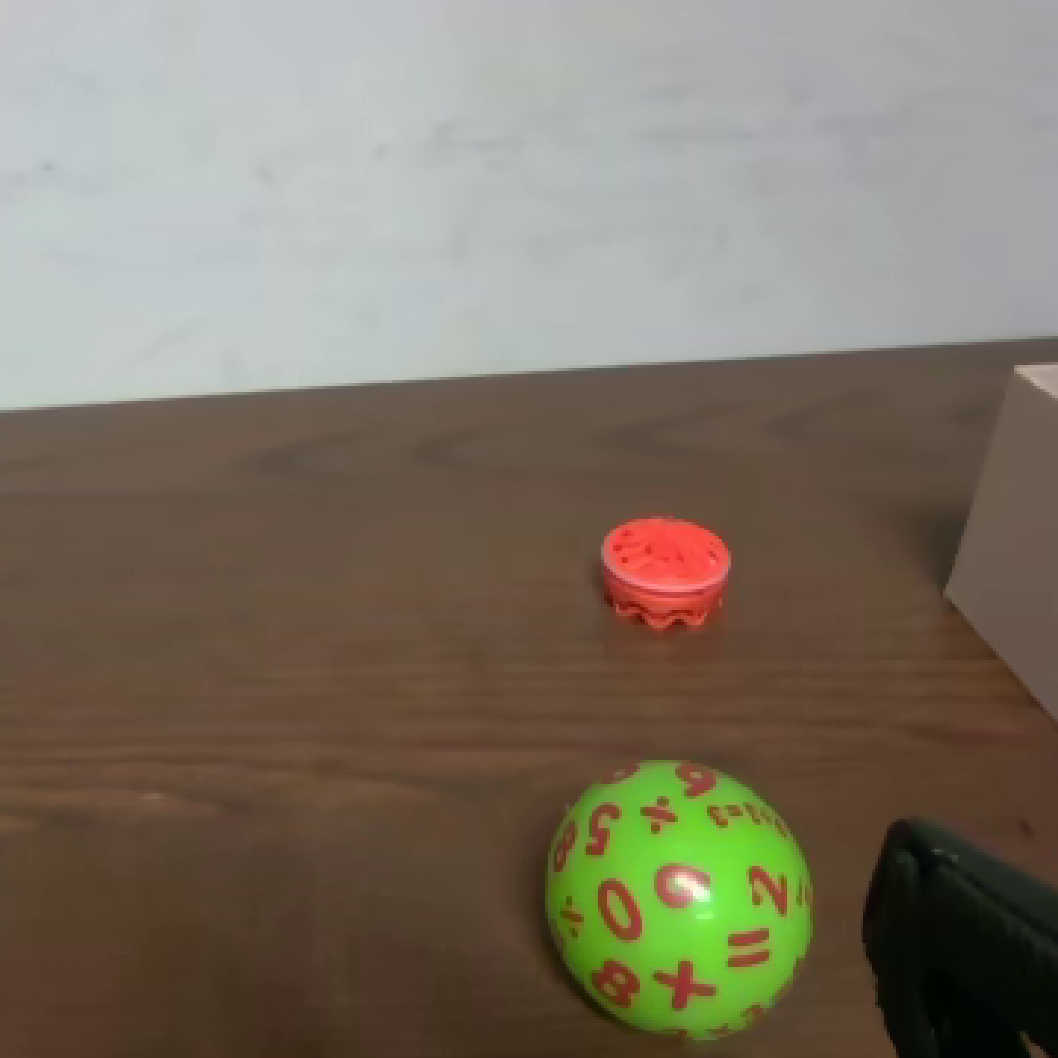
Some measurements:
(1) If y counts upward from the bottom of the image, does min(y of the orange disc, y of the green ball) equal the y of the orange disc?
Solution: no
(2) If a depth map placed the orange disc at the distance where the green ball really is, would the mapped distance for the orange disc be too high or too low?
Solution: too low
